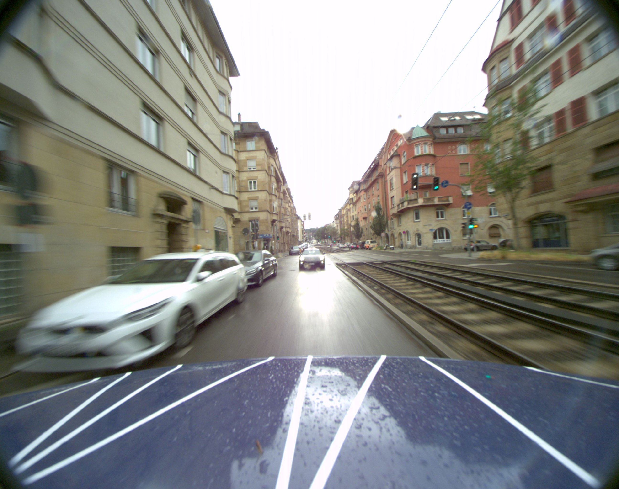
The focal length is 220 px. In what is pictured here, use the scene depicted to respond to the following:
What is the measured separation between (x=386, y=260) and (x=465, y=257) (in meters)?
6.76

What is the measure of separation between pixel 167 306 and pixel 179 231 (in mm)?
8914

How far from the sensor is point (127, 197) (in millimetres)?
8442

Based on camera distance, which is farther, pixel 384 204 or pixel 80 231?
pixel 384 204

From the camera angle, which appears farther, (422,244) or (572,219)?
(422,244)

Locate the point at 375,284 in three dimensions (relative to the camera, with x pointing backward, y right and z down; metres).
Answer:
(-8.61, 2.58, 1.48)

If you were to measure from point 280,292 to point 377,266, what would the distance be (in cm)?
991

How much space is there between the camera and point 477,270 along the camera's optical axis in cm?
1112

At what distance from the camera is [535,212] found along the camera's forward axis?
1575 centimetres

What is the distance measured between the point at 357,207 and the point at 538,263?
2630 inches

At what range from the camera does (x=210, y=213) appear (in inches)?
564

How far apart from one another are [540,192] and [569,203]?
8.88ft

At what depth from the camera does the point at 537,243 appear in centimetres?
1617

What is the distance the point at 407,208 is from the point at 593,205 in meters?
23.4

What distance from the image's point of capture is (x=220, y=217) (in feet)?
52.3

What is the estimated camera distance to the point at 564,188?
545 inches

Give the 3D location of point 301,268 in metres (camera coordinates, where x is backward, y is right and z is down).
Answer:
(-14.91, -0.67, 1.51)

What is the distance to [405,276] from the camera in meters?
10.6

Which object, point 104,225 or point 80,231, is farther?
point 104,225

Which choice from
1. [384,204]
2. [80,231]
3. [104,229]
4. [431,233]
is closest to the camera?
[80,231]

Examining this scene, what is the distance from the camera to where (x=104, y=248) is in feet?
22.8

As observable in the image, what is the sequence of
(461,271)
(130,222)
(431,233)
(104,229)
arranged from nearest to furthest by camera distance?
(104,229) → (130,222) → (461,271) → (431,233)

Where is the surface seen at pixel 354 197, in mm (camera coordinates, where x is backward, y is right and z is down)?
(-79754, 16270, -18198)
